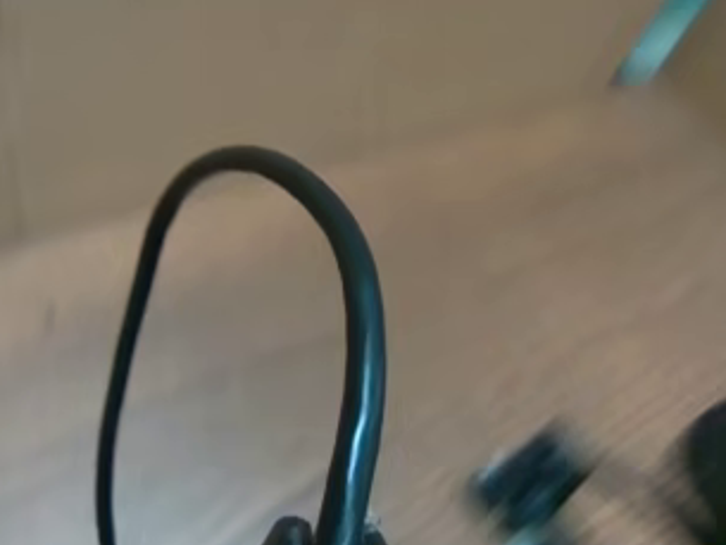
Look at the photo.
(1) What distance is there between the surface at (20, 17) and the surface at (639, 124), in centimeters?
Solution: Around 67.4 centimeters.
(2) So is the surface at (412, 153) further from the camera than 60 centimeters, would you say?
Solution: Yes.
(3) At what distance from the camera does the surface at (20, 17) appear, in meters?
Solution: Around 0.442 meters.
